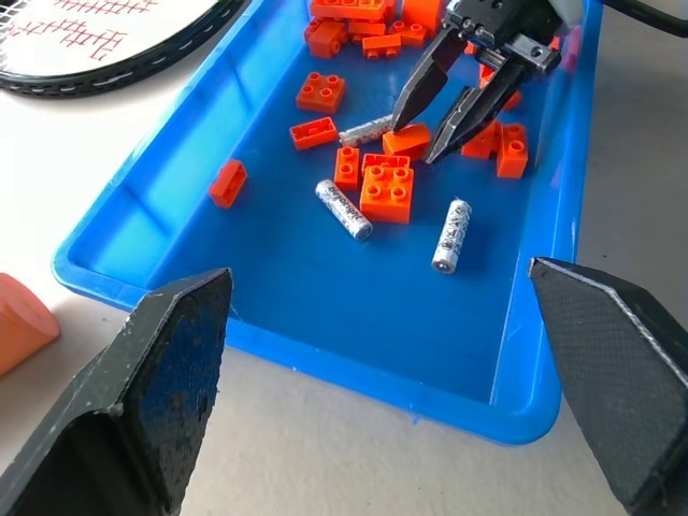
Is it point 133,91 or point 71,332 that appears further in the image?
point 133,91

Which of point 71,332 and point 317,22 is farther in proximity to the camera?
point 317,22

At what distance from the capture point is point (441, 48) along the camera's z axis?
0.259 meters

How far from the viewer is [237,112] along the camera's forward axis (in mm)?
300

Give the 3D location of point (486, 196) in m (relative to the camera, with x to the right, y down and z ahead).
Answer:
(0.088, -0.040, 0.265)

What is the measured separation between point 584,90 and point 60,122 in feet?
1.295

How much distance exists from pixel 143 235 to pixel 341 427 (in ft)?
0.510

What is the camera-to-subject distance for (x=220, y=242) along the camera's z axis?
26.7 centimetres

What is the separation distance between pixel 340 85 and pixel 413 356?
0.681 feet

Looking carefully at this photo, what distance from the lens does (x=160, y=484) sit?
0.212 feet

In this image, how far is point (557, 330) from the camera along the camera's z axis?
90mm

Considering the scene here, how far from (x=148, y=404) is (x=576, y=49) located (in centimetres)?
29.7

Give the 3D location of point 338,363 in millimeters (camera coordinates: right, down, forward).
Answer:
(-2, 40, 166)

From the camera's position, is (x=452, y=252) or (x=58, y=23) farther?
(x=58, y=23)

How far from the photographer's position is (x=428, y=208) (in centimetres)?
26.6

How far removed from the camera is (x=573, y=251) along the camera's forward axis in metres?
0.185

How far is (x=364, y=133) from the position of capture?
287 millimetres

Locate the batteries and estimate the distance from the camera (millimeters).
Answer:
(452, 235), 239 millimeters
